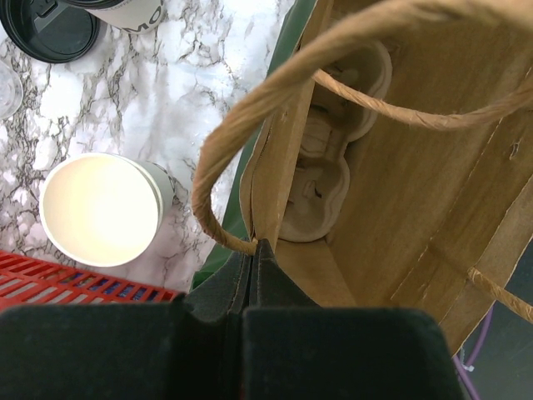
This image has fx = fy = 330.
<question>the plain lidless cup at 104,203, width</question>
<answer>92 millimetres.</answer>
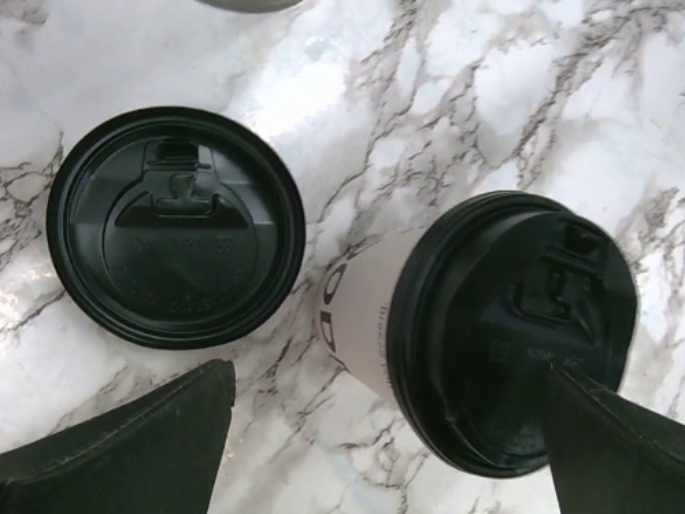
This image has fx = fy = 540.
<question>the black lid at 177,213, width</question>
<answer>92 millimetres.</answer>
